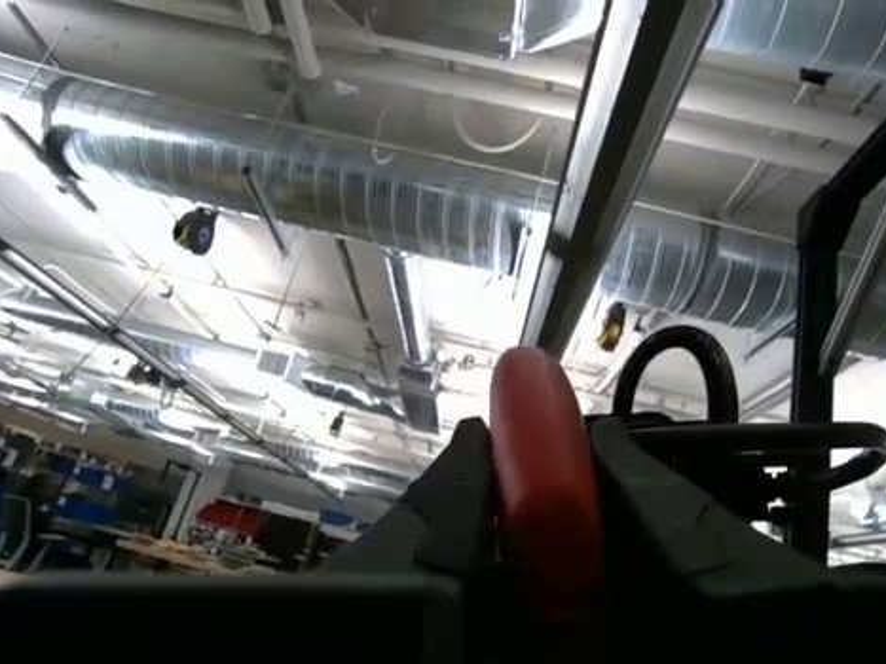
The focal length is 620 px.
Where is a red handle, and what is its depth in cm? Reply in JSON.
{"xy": [541, 442], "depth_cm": 8.8}
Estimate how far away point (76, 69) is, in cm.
267.1
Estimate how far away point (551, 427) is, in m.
0.09
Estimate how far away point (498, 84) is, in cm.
237.4
